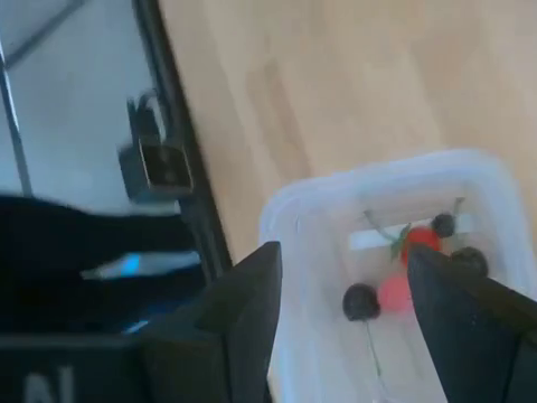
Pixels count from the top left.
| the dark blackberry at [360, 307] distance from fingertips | 138 mm |
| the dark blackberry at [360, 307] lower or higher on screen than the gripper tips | lower |
